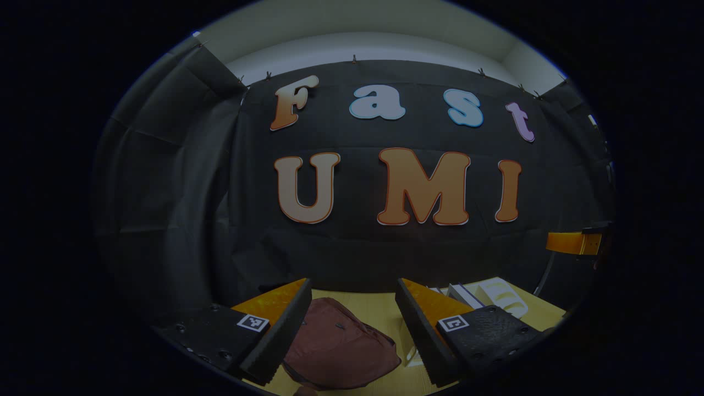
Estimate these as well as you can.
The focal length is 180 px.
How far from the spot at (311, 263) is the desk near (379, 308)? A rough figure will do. About 37 cm.
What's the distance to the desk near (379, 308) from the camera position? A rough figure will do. About 58 cm.
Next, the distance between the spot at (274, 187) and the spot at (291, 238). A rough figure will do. About 27 cm.
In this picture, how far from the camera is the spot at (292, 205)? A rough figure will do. About 70 cm.
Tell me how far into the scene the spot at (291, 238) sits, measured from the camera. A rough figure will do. About 72 cm.
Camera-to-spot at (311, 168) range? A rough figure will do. About 68 cm.
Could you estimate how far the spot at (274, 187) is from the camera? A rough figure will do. About 72 cm.
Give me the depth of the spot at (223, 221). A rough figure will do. About 64 cm.
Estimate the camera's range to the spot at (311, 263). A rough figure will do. About 72 cm.
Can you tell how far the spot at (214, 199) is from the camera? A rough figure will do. About 61 cm.
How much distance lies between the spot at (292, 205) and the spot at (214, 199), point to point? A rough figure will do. About 38 cm.
